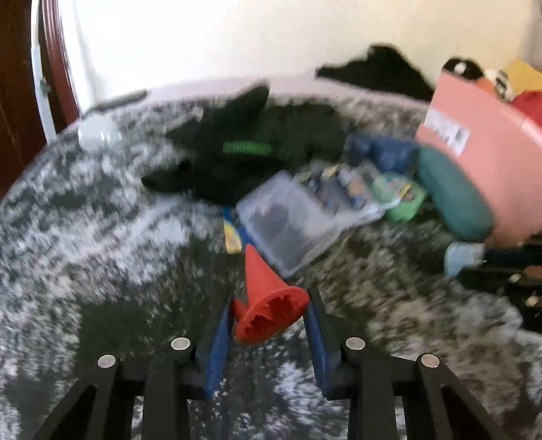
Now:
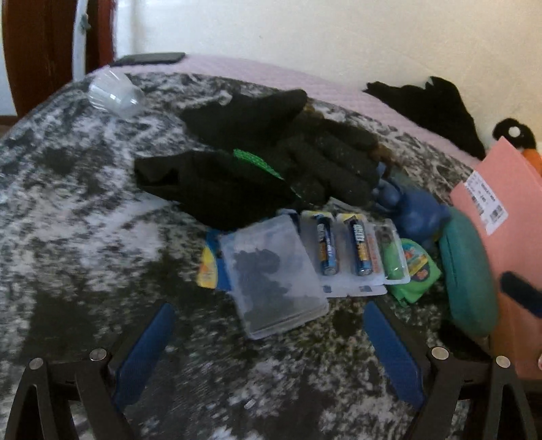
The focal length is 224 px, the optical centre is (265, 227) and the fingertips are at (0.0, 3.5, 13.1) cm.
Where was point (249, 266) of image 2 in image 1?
[265, 222]
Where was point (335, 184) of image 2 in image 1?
[313, 146]
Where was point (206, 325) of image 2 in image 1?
[244, 279]
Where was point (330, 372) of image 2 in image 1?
[361, 289]
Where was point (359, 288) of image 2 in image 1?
[360, 218]
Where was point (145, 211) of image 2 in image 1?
[163, 210]
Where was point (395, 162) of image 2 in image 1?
[359, 123]
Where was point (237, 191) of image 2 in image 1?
[235, 172]
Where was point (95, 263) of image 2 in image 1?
[131, 263]
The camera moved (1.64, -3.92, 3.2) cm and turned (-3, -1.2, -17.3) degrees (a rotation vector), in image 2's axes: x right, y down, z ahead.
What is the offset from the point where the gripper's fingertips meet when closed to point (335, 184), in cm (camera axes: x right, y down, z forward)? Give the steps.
Same point in image 1: (313, 146)
Lens distortion: too large to triangulate
Depth ≈ 14.6 cm
Right of the camera ≈ 4.8 cm
Down from the camera ≈ -3.0 cm
From the fingertips = (right, down, depth) − fingertips = (4.8, -3.0, 14.6) − (0.0, 3.5, 13.1) = (4.8, -6.5, 1.5) cm
If I closed now, would that point be between the fingertips? no
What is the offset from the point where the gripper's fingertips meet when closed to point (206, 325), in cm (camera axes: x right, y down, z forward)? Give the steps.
Same point in image 1: (244, 279)
Lens distortion: too large to triangulate
Depth ≈ 13.0 cm
Right of the camera ≈ -3.7 cm
Down from the camera ≈ 6.2 cm
From the fingertips = (right, down, depth) − fingertips = (-3.7, 6.2, 13.0) − (0.0, 3.5, 13.1) = (-3.7, 2.7, -0.1) cm
If I closed now, would that point be between the fingertips? no
